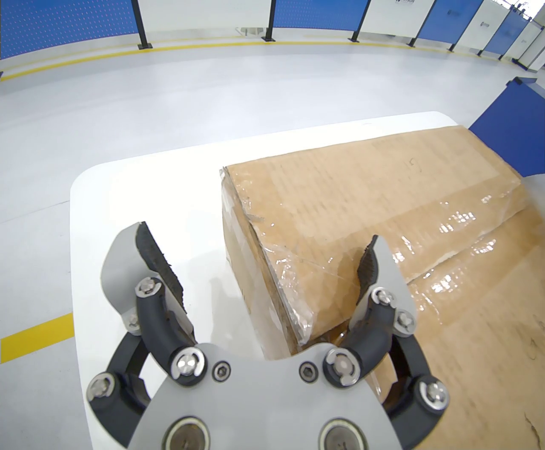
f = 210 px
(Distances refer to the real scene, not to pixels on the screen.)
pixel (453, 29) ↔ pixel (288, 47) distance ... 137.4 inches
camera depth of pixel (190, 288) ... 9.7 inches
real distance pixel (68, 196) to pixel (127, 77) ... 49.2 inches
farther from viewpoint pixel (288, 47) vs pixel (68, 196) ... pixel (288, 47)
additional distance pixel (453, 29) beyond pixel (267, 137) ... 106.8 inches
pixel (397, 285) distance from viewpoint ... 3.4 inches
